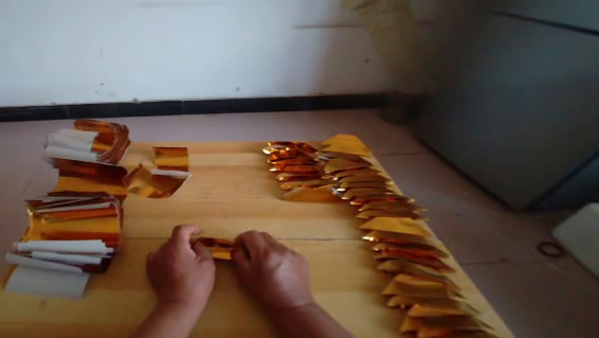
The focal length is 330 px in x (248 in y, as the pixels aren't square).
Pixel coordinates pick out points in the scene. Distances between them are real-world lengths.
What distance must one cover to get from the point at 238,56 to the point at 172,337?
1504mm

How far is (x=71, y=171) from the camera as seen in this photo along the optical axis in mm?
537

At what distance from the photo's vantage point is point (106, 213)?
45.6 centimetres

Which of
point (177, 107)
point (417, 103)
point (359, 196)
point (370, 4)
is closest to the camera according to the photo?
point (359, 196)

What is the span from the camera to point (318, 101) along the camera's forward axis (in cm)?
192.9

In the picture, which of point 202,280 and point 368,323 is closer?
point 202,280

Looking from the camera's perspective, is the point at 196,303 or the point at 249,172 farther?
the point at 249,172

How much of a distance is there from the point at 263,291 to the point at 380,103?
5.414 ft

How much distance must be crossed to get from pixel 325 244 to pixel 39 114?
1740 mm

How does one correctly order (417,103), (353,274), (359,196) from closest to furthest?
(353,274), (359,196), (417,103)

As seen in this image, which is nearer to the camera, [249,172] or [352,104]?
[249,172]

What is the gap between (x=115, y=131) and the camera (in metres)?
0.58

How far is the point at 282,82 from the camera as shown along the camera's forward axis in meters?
1.68

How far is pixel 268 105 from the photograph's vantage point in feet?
6.02

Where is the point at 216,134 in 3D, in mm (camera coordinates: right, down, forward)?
(-359, -195, 1446)

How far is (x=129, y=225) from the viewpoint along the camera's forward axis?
482mm

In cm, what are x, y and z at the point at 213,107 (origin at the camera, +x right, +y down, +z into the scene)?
(-45.3, -44.0, 174.1)

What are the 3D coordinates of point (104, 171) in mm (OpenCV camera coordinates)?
(-362, 15, 570)

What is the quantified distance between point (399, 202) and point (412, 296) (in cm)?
17.9

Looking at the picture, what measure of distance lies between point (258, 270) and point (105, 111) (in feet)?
5.13

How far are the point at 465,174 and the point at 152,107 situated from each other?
1.48m

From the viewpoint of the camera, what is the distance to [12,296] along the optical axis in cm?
36.7

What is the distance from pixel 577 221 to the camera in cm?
131.5
